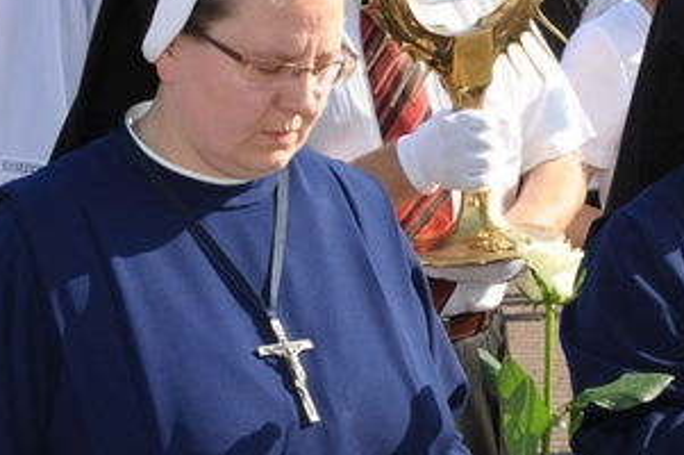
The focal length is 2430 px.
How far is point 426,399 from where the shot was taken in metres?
3.35

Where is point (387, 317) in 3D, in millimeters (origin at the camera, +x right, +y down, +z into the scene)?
(63, 124, 3365)

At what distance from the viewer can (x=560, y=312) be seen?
150 inches

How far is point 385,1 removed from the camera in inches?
179

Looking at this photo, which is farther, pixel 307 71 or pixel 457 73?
pixel 457 73

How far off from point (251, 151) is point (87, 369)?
1.16 feet

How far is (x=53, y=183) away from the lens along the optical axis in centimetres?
322

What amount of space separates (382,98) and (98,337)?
70.0 inches

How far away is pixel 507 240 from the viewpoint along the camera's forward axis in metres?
4.42

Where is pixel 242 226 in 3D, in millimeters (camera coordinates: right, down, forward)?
(-134, -1, 3275)

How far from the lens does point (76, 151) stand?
11.1 ft

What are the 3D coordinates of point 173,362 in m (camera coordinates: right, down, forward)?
(-0.22, 0.17, 3.13)

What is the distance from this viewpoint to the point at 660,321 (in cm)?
388

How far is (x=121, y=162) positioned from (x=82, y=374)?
1.04 ft

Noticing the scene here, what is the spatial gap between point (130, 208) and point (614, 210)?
4.03ft

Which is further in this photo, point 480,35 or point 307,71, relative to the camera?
point 480,35

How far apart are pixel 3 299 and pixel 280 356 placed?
14.5 inches

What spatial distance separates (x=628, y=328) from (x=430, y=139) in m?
0.63

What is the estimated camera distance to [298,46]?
315 cm

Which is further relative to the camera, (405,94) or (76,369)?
(405,94)

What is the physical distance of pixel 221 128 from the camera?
3176 millimetres
